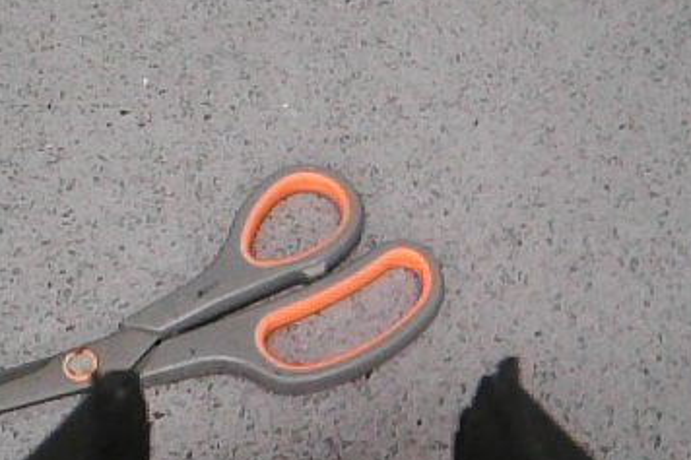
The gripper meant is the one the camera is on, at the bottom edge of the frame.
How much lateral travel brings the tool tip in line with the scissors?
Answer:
0.031 m left
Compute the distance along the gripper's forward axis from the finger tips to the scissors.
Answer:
0.174 m
